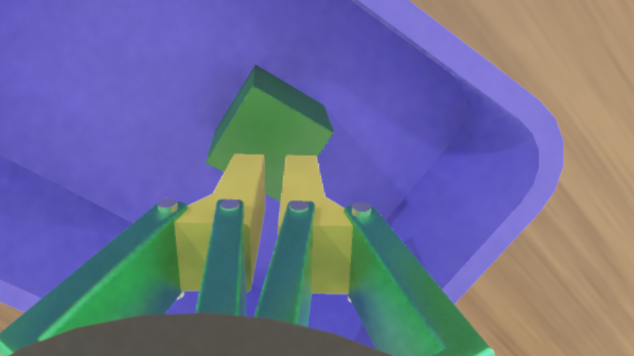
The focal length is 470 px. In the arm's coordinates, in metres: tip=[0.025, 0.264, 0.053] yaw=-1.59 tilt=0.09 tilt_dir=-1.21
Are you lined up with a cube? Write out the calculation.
Cube: pixel (270, 127)
Spot straight below the gripper: (274, 157)
Gap right in the picture ≈ -0.002 m
Gap up in the picture ≈ 0.012 m
Picture right, in the arm's axes = (cos(yaw), sin(yaw)) = (cos(-1.59), sin(-1.59)) = (-0.019, -1.000)
Picture up, in the arm's axes = (-sin(yaw), cos(yaw)) = (1.000, -0.019)
Move = gap right × picture right + gap up × picture up = -0.002 × (-0.019, -1.000) + 0.012 × (1.000, -0.019) = (0.012, 0.002) m
Goal = tip + move = (0.025, 0.264) + (0.012, 0.002) = (0.037, 0.266) m
Length of the move = √(0.012² + 0.002²) = 0.012 m
Lined up (within 0.02 m)? 0.012 < 0.02, so yes
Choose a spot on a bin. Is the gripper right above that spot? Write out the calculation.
Bin: pixel (131, 68)
Spot straight below the gripper: (274, 157)
Gap right in the picture ≈ -0.057 m
Gap up in the picture ≈ 0.025 m
Picture right, in the arm's axes = (cos(yaw), sin(yaw)) = (cos(-1.59), sin(-1.59)) = (-0.019, -1.000)
Picture up, in the arm's axes = (-sin(yaw), cos(yaw)) = (1.000, -0.019)
Move = gap right × picture right + gap up × picture up = -0.057 × (-0.019, -1.000) + 0.025 × (1.000, -0.019) = (0.026, 0.057) m
Goal = tip + move = (0.025, 0.264) + (0.026, 0.057) = (0.051, 0.321) m
Length of the move = √(0.026² + 0.057²) = 0.063 m
Lined up (within 0.02 m)? 0.063 ≥ 0.02, so no
